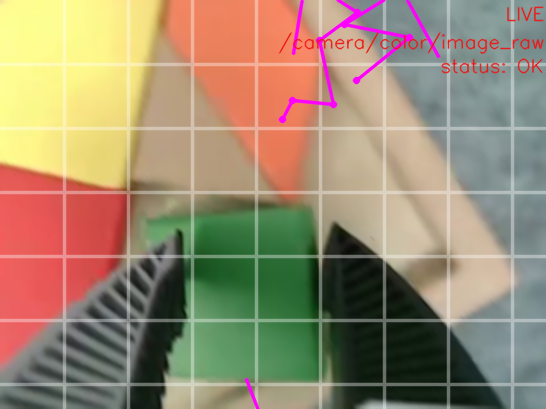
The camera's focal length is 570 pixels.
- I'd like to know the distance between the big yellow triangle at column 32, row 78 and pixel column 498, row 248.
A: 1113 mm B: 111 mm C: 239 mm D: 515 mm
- B
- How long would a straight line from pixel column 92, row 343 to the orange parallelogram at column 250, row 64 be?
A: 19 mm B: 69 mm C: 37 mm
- B
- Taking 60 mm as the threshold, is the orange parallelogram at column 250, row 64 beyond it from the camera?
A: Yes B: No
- A
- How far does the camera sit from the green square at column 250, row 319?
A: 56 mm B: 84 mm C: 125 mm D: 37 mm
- C
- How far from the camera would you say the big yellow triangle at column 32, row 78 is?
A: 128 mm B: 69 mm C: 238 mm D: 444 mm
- A
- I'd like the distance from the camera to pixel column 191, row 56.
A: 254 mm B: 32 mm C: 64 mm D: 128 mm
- D
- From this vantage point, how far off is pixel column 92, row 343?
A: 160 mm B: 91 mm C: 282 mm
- B
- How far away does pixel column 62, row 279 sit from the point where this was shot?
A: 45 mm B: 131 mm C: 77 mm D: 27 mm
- B
